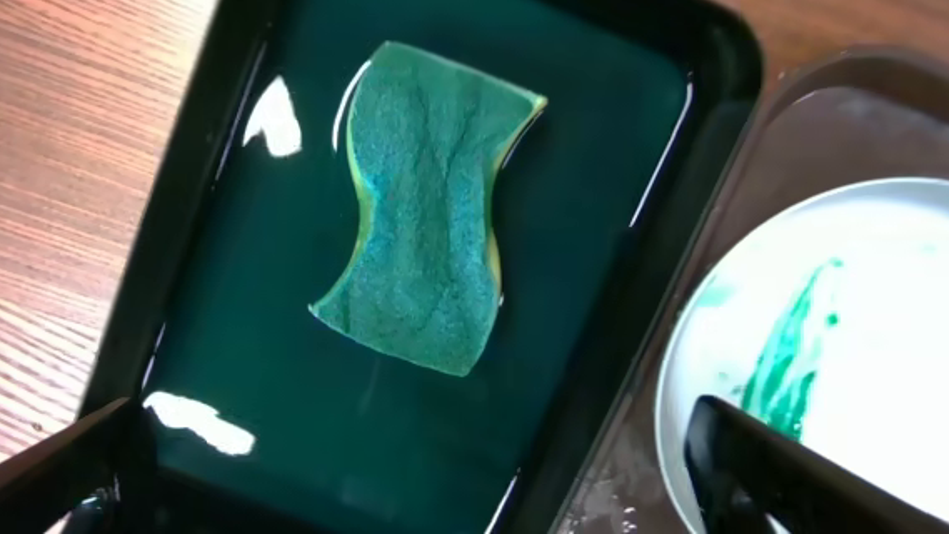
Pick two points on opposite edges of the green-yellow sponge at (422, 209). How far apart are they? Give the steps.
Real size ≈ 11.1 cm
Edges: (390, 355), (456, 63)
Size in pixels = √((456 - 390)² + (355 - 63)²) = 299 px
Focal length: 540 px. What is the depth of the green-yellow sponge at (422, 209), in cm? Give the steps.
Depth = focal length × real size / size in pixels = 540 × 11.1 / 299 = 20.0 cm
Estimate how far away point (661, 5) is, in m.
0.193
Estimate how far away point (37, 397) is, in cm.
24.4
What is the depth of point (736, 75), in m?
0.195
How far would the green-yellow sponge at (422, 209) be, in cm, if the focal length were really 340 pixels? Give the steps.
Depth = focal length × real size / size in pixels = 340 × 11.1 / 299 = 12.6 cm
